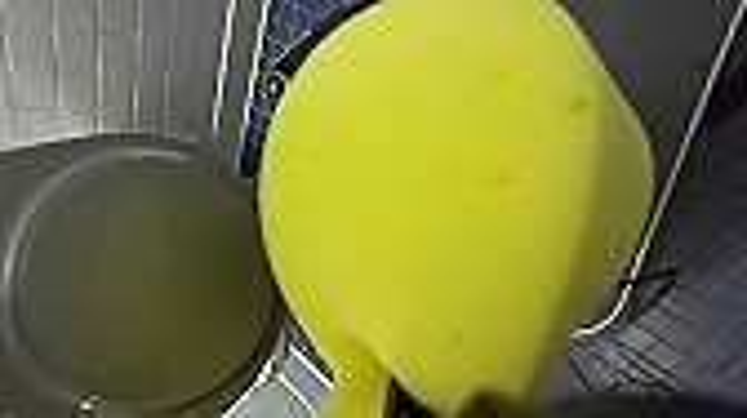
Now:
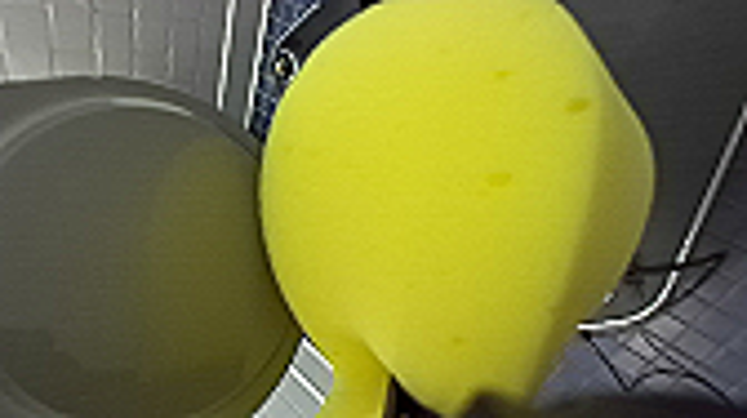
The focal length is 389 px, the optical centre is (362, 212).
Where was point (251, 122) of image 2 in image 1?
[246, 135]
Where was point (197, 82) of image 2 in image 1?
[194, 103]
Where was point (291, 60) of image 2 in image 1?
[282, 80]
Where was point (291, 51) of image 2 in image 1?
[283, 73]
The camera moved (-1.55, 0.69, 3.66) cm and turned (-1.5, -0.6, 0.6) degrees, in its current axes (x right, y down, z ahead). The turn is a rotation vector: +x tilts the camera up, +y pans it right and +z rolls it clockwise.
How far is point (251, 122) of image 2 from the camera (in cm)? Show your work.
Same point in image 1: (246, 135)
Lens distortion: small
With the camera's turn undone = (246, 135) rotated by (1.5, 0.6, -0.6) degrees = (249, 126)
Shift in y = 126 − 122 = 4 px, too small to triangulate
Depth by eye ≈ 113.6 cm
